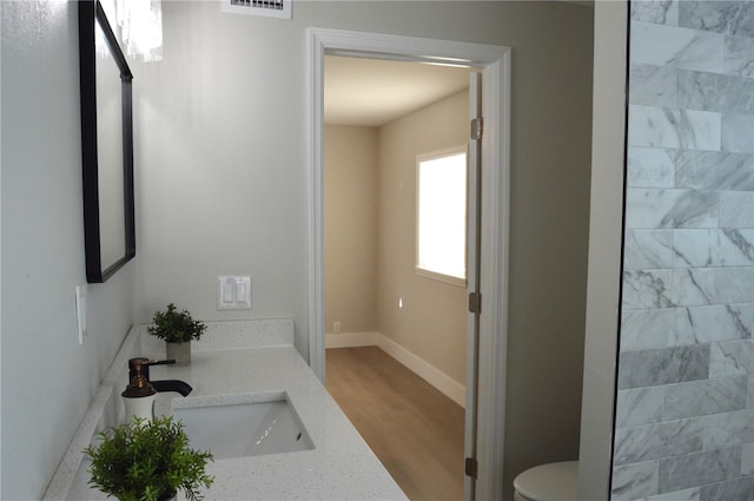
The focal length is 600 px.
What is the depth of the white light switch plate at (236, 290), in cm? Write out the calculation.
Opposite edges: (234, 275), (234, 309)
True size ≈ 13.2 cm
Size in the image = 309 - 275 = 34 px
Depth = focal length × true size / size in the image = 600 × 13.2 / 34 = 232.9 cm
